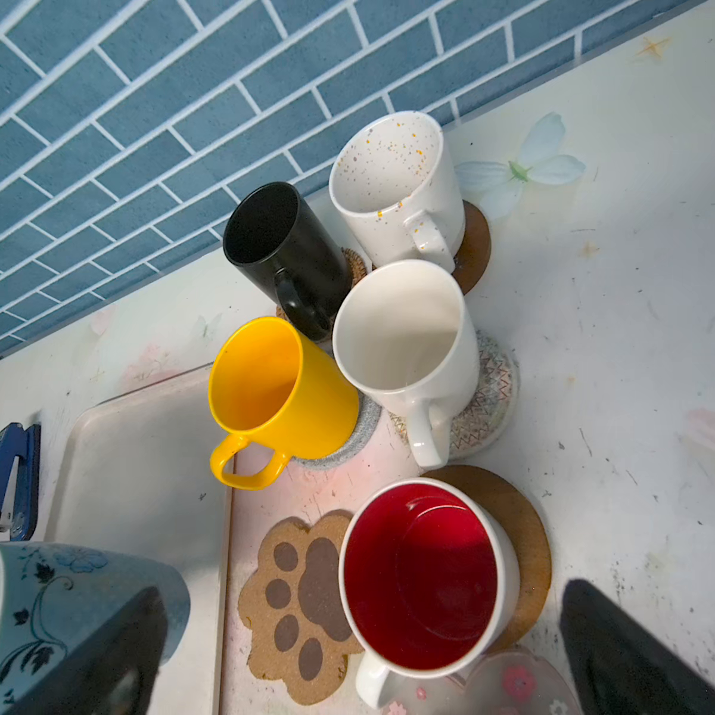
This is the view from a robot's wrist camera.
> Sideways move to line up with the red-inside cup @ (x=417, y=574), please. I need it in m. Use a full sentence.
The arm's lateral step to align the jaws with the red-inside cup @ (x=417, y=574) is 0.042 metres right.
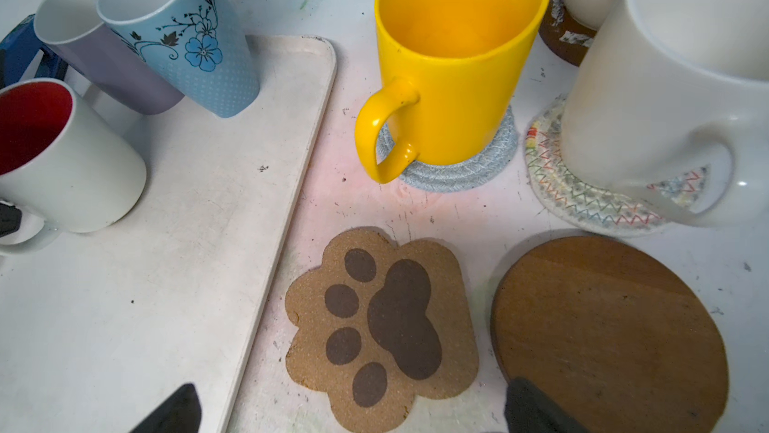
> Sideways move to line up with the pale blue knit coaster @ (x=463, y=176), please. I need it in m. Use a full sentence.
The arm's lateral step to align the jaws with the pale blue knit coaster @ (x=463, y=176) is 0.084 metres right.
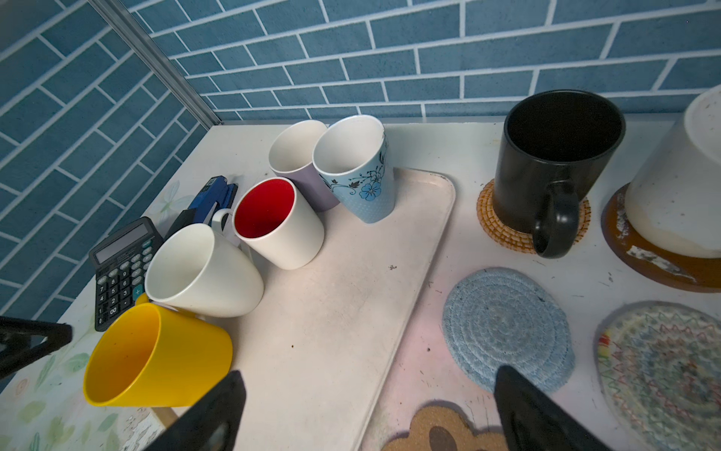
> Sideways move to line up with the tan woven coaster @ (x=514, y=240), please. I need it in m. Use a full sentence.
The arm's lateral step to align the jaws with the tan woven coaster @ (x=514, y=240) is 0.160 metres right.
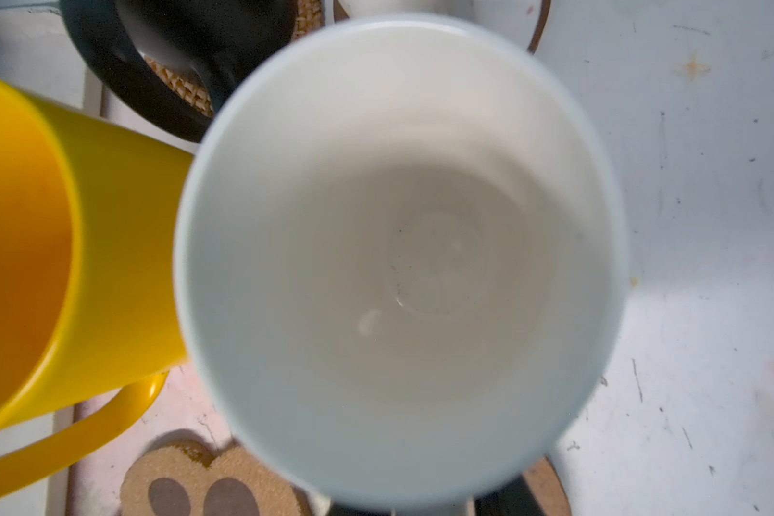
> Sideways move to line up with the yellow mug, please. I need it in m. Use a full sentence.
The arm's lateral step to align the jaws with the yellow mug is 0.078 metres left.
